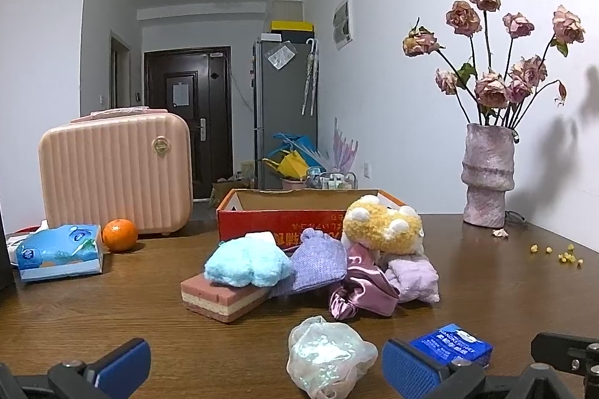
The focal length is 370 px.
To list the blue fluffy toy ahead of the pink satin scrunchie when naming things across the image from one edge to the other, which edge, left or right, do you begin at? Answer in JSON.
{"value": "left"}
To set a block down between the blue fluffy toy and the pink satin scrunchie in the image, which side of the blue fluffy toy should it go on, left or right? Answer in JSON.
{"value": "right"}
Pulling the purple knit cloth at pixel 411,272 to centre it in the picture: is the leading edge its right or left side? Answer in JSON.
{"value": "left"}
